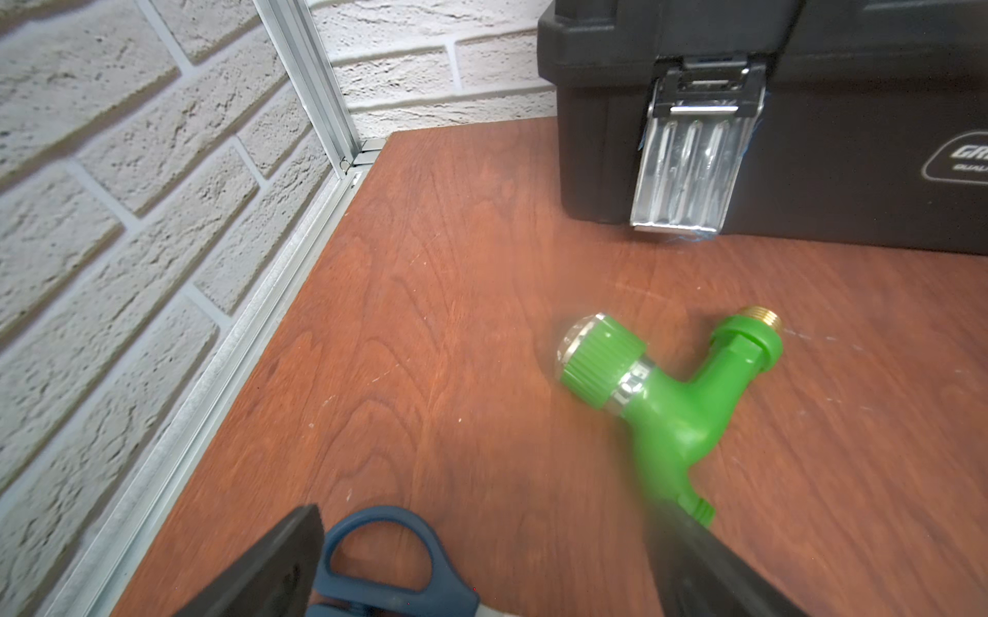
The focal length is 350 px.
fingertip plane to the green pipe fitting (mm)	45
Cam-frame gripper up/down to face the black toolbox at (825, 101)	up
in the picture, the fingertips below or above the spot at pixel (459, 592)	above
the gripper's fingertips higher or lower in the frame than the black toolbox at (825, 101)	lower
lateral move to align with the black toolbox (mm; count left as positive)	-148
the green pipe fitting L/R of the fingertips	right
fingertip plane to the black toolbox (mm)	113
